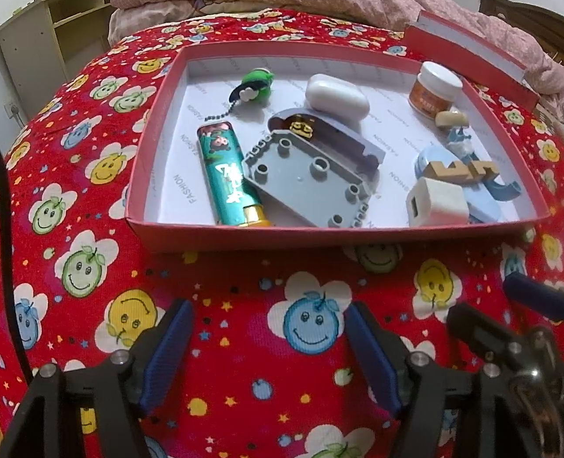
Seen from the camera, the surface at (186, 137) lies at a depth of 16.3 centimetres.
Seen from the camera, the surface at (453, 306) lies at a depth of 11.7 centimetres.
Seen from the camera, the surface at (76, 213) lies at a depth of 13.3 centimetres.
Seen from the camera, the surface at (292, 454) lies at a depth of 8.8 centimetres.
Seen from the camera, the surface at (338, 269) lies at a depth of 13.1 centimetres.
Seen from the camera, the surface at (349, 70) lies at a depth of 21.0 centimetres.
